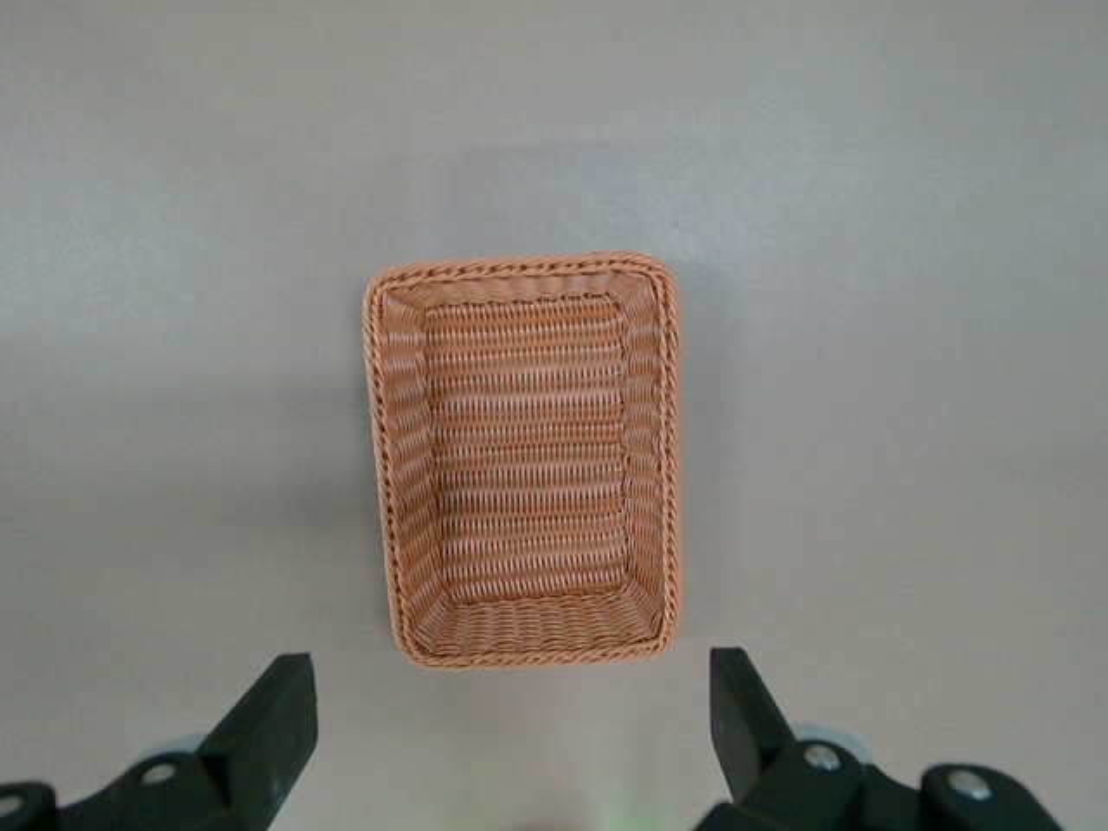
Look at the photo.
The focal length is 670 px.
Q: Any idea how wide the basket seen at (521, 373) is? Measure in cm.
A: Just about 24.1 centimetres.
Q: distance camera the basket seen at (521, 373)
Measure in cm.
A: Estimated at 58.4 centimetres.
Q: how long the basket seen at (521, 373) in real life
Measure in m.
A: Best guess, 0.338 metres.
